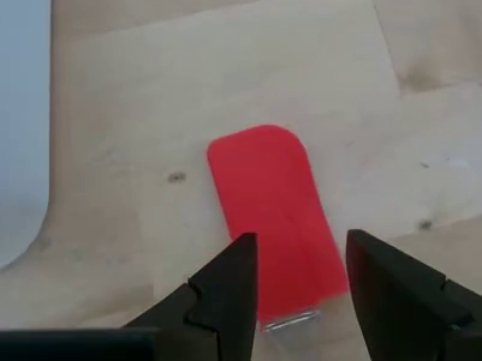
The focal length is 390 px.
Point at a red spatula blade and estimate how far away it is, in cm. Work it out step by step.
Location: (275, 217)
Endpoints: (246, 129), (308, 315)
Span in pixels = √((308 − 246)² + (315 − 129)²) = 196 px
Physical span ≈ 6.4 cm
Distance = focal length × physical span ÷ span in pixels = 390 × 6.4 ÷ 196 = 12.7 cm
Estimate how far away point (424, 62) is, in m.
0.14
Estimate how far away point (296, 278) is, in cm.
12.4
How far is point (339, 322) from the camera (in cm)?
12.5
